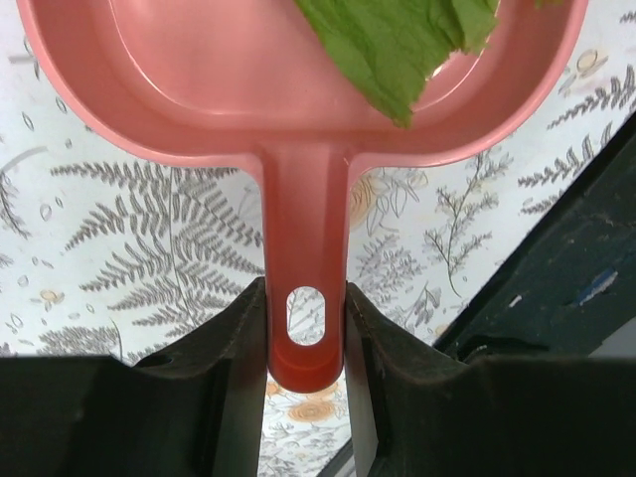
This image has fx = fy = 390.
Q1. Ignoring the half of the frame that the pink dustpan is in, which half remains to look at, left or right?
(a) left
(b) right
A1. b

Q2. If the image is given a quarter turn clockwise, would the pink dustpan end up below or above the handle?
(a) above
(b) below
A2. a

